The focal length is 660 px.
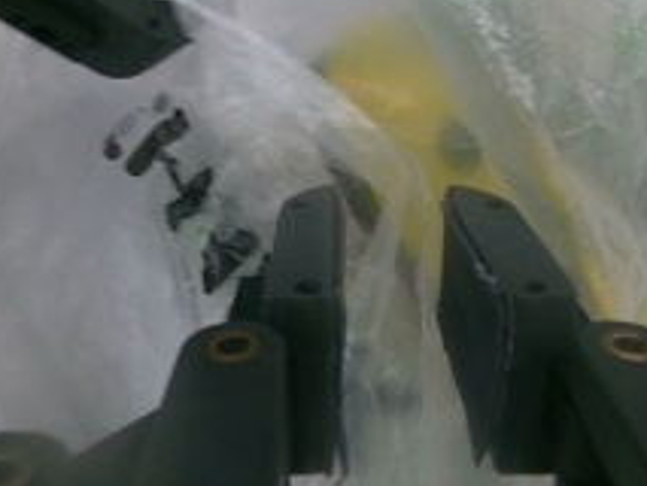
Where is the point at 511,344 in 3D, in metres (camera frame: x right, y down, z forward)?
(0.021, 0.011, 0.075)

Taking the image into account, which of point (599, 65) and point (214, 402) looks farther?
point (599, 65)

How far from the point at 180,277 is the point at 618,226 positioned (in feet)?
0.371

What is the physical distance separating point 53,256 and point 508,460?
15.0 centimetres

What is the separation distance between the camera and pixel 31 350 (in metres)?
0.181

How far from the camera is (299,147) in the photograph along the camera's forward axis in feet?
0.586

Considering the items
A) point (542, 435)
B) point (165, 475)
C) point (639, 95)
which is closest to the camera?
point (165, 475)

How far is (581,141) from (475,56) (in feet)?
0.128

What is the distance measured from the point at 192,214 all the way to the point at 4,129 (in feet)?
0.227

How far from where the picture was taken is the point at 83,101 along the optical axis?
0.648 ft

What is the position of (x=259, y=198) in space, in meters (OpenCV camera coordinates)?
(-0.017, -0.012, 0.177)

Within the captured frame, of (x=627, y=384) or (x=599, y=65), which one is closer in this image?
(x=627, y=384)

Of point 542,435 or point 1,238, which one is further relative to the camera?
point 1,238

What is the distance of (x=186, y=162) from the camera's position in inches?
7.25

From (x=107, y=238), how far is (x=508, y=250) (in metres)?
0.131

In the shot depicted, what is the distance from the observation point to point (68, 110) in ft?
0.648

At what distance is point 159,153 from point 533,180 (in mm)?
102

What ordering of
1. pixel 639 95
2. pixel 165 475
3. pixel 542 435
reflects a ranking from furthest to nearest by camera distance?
1. pixel 639 95
2. pixel 542 435
3. pixel 165 475

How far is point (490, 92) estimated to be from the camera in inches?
7.13

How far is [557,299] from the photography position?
74mm

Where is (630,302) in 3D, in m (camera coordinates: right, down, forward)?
(0.072, 0.014, 0.155)

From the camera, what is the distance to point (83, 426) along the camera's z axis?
0.173 m

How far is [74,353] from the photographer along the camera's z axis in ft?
0.583
